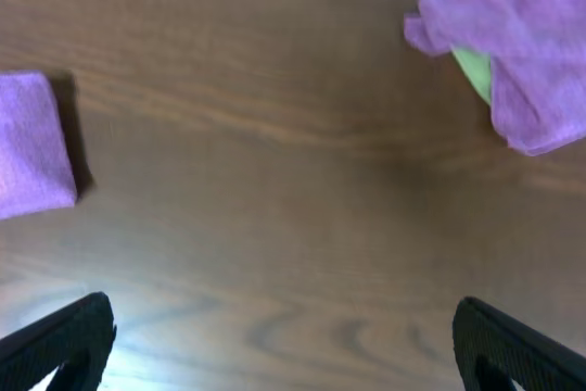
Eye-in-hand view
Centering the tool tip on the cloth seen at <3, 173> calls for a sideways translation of 0.25 m left.
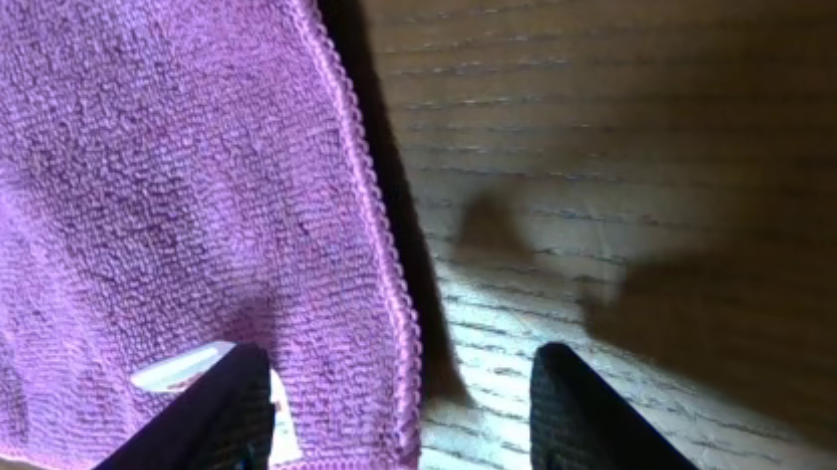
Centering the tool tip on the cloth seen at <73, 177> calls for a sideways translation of 0.07 m left.
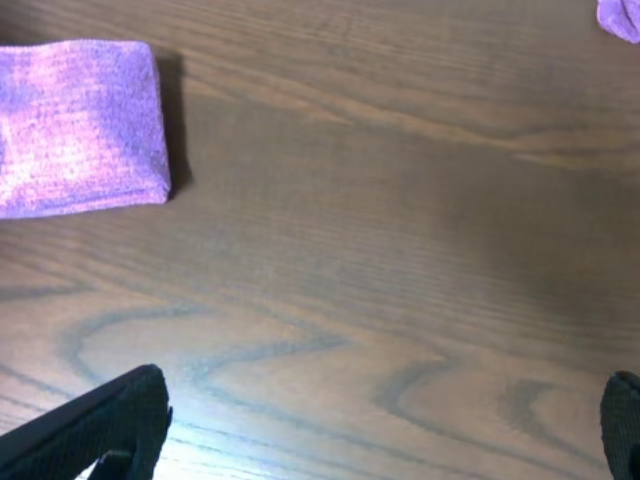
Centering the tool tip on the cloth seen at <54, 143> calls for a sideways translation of 0.23 m left.
